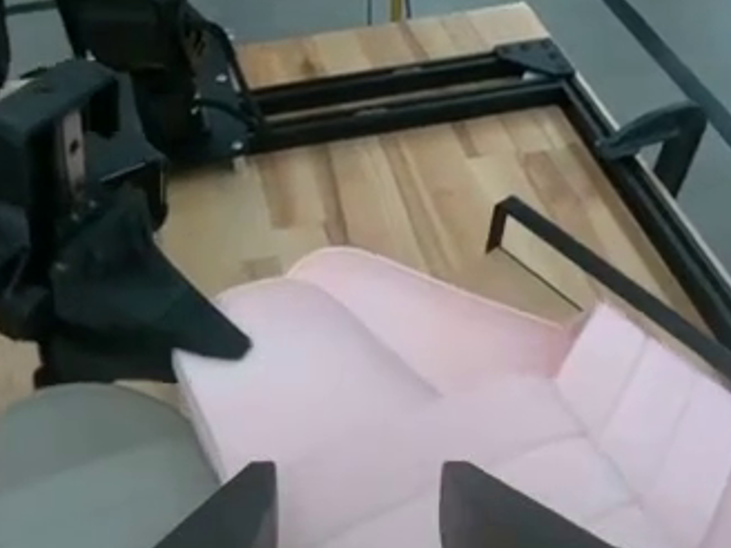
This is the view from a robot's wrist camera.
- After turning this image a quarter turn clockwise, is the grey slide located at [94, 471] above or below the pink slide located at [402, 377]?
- Above
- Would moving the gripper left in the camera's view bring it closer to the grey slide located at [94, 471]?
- Yes
